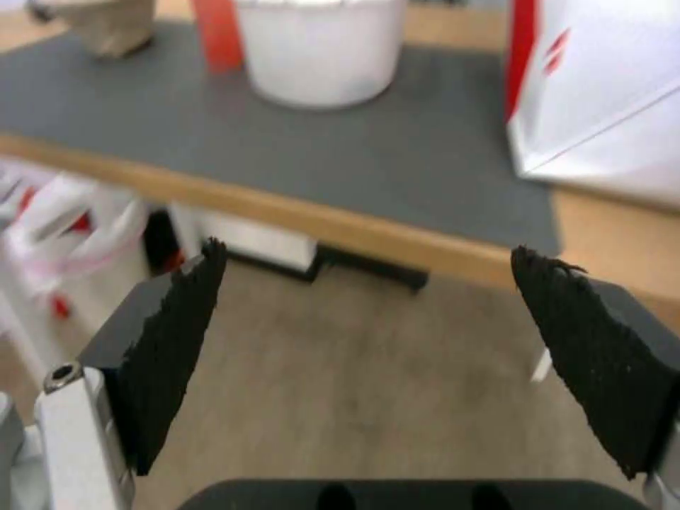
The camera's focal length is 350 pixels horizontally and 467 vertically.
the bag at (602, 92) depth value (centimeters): 25.8
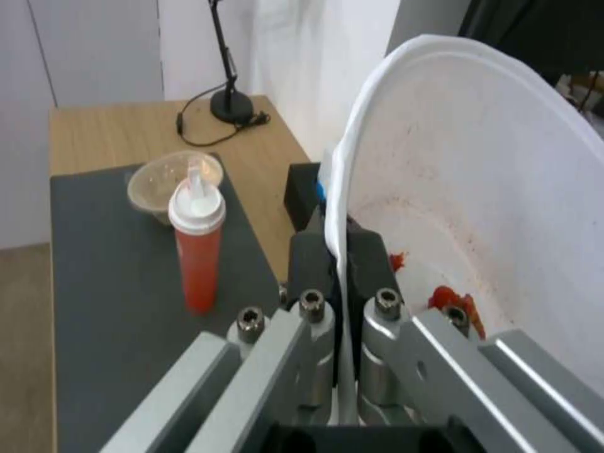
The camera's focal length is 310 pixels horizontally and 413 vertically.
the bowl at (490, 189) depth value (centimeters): 20.1
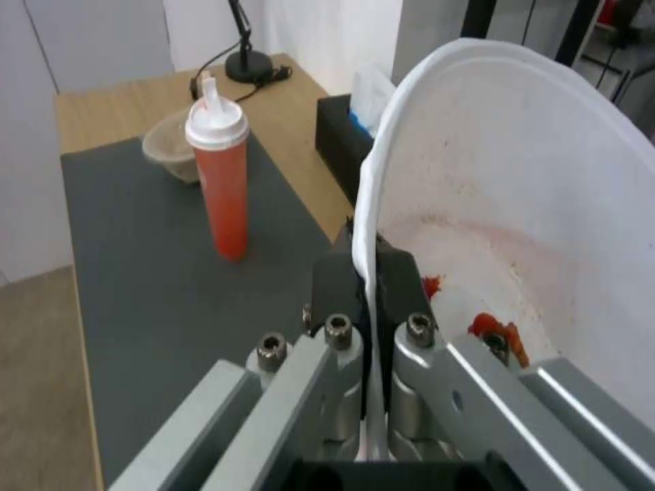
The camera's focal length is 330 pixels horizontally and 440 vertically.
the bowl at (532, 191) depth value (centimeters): 19.9
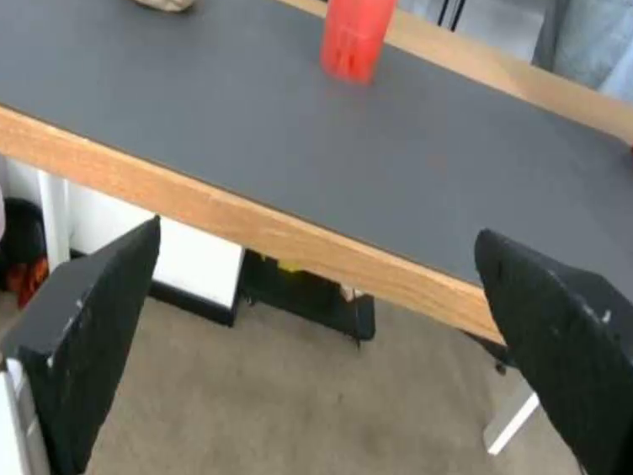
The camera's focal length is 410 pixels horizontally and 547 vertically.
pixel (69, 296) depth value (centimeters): 8.7
